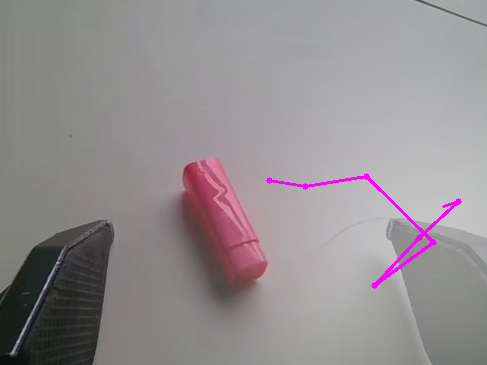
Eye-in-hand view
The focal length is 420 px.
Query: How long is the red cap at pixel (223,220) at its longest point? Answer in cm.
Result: 3.4 centimeters
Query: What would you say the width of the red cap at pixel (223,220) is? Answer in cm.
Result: 1.1 centimeters
